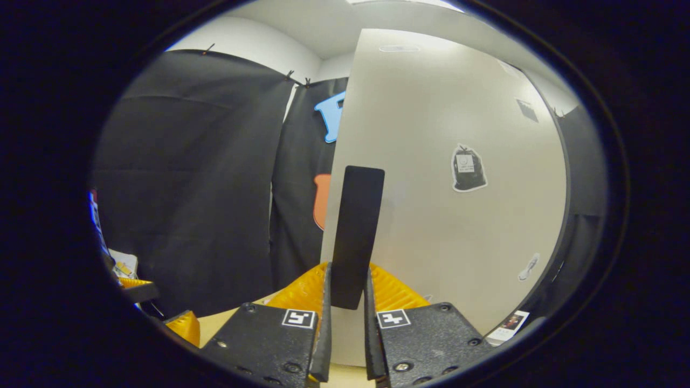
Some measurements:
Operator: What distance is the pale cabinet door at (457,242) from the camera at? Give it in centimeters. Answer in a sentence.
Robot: I'd say 14.4 centimeters.
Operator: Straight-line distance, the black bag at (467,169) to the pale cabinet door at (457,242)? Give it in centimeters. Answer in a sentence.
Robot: That's roughly 8.6 centimeters.
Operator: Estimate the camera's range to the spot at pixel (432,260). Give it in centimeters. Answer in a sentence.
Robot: It's about 15.3 centimeters away.
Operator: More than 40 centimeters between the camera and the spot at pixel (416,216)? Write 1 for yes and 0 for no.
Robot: 0
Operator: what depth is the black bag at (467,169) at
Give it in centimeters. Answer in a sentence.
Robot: I'd estimate 14.4 centimeters.
